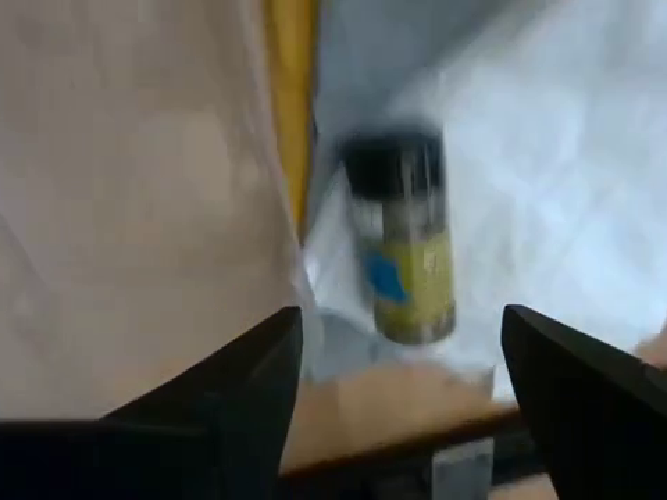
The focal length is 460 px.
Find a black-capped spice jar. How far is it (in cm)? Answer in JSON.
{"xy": [398, 238], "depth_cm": 20.4}
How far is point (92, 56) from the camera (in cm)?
18.8
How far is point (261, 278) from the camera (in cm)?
25.5
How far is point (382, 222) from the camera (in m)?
0.201
